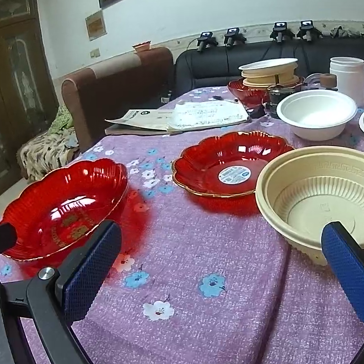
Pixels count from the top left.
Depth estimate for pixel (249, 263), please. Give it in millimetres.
I'd estimate 195 mm.

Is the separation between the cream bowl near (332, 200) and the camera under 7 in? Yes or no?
No.

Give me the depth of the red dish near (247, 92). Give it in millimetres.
The camera is 496 mm from the red dish near (247, 92).

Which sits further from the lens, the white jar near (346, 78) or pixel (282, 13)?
Pixel (282, 13) is further.

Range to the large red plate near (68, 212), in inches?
It's 12.7 in away.

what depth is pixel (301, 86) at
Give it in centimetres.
The camera is 42.4 cm from pixel (301, 86).

